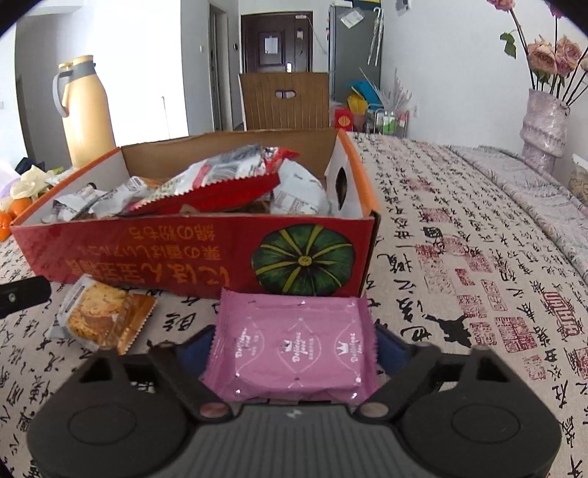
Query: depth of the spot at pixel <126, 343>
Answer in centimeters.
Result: About 14.2 centimeters
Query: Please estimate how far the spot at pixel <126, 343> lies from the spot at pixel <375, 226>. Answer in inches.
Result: About 6.4 inches
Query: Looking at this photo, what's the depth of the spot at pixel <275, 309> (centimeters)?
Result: About 13.7 centimeters
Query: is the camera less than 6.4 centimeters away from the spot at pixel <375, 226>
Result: No
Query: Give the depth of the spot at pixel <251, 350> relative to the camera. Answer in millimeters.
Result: About 118 millimeters
